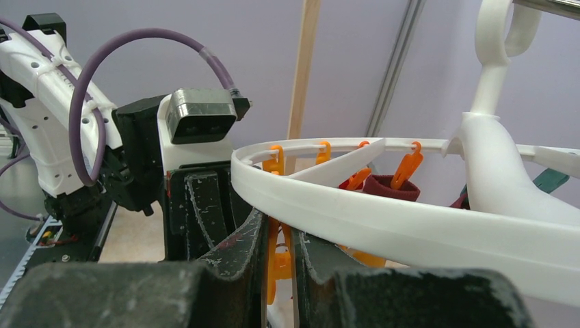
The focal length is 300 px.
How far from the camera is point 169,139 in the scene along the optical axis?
0.711 feet

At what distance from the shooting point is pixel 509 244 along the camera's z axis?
0.232 feet

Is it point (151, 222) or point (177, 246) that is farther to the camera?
point (151, 222)

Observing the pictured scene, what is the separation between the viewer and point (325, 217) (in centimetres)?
9.5

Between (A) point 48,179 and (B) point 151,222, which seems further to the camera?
(B) point 151,222

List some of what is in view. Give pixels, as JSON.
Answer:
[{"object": "hanger", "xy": [411, 225]}]

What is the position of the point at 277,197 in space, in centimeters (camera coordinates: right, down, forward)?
(-0.5, 1.2, 11.1)

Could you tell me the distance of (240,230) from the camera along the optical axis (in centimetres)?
10.2

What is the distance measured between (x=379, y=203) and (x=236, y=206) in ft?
0.517

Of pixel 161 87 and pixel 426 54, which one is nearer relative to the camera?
pixel 426 54

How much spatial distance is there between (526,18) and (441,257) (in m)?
0.190

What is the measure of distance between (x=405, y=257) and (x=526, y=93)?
59.6 centimetres

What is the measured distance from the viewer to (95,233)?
63.5cm

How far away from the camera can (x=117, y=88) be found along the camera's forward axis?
77.6cm

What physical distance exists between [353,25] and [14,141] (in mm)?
969

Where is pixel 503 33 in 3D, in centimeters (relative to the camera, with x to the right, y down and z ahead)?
(13.1, -8.2, 18.0)

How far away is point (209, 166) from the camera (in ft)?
0.746

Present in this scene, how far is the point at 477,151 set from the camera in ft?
0.516
